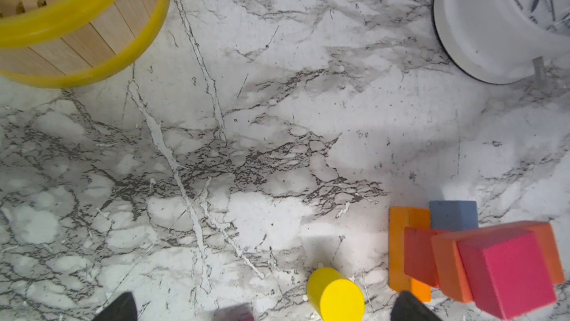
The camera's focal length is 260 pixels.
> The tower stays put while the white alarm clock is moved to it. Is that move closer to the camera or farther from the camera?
closer
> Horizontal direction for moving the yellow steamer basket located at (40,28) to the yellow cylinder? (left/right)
right
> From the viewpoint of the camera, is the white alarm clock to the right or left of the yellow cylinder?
right
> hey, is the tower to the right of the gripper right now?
yep
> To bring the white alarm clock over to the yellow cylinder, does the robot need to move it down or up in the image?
down
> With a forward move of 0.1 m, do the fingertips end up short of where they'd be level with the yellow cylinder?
nope
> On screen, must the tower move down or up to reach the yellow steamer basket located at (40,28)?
up
